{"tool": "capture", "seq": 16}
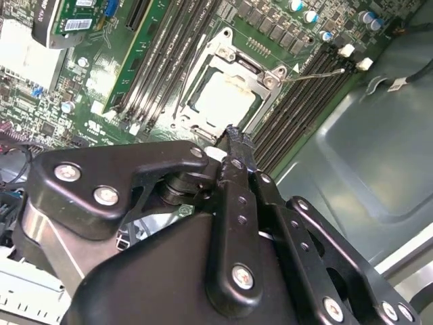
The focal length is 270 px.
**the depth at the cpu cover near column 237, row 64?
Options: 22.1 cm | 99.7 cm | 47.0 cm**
22.1 cm

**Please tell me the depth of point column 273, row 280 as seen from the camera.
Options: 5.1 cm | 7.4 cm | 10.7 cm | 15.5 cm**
7.4 cm

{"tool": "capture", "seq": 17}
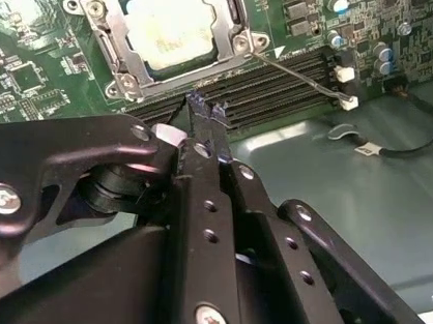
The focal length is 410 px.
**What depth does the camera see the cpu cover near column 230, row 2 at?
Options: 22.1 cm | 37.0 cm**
22.1 cm

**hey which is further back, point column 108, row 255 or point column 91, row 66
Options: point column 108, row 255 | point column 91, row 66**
point column 91, row 66

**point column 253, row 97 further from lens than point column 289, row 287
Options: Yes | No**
Yes

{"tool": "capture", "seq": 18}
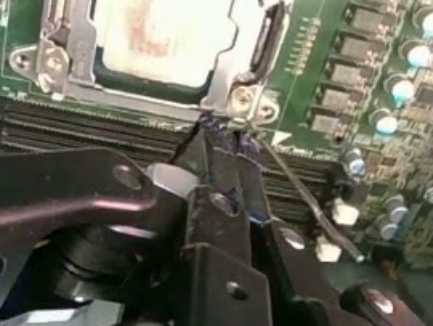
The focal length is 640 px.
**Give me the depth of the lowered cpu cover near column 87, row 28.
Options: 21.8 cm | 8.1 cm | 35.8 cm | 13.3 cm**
21.8 cm

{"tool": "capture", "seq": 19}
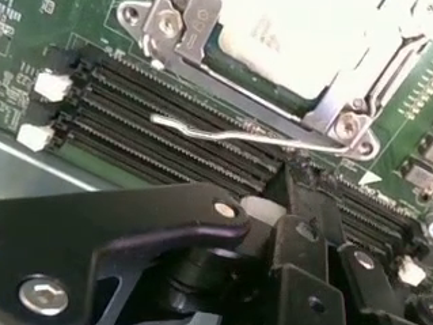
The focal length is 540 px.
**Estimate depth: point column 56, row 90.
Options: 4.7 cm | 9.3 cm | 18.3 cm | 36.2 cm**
18.3 cm

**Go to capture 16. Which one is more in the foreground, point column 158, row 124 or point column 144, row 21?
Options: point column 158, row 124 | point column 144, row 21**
point column 144, row 21

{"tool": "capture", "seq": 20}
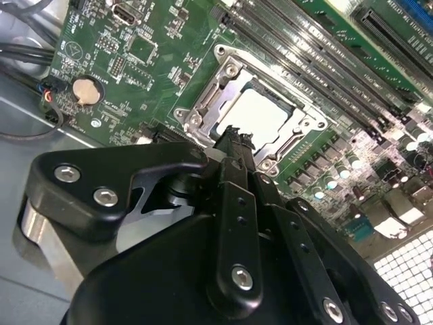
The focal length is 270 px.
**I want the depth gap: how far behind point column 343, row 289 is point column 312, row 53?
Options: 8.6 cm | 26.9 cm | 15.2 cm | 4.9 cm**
8.6 cm

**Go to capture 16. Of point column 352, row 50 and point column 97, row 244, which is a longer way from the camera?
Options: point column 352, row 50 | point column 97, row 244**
point column 352, row 50

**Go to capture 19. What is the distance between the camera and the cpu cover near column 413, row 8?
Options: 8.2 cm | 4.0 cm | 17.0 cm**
17.0 cm

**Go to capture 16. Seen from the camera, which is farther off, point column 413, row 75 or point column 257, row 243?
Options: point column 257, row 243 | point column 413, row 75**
point column 413, row 75

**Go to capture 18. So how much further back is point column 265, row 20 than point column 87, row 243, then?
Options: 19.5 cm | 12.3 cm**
12.3 cm

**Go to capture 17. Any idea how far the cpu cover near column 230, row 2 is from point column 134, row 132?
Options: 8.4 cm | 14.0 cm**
14.0 cm

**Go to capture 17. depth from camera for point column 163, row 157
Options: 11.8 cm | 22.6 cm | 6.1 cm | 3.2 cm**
11.8 cm

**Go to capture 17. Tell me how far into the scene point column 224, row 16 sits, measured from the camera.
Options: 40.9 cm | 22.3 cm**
22.3 cm

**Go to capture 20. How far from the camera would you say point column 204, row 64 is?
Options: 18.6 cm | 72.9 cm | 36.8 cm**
18.6 cm

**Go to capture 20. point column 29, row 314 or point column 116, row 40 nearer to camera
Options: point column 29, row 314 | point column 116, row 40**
point column 29, row 314

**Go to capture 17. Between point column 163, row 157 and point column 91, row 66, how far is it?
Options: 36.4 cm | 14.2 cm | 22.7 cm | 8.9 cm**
14.2 cm

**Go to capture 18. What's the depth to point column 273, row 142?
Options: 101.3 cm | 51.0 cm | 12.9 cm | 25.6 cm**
25.6 cm

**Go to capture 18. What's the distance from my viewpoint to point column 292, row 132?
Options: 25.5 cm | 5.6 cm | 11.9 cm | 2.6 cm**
25.5 cm

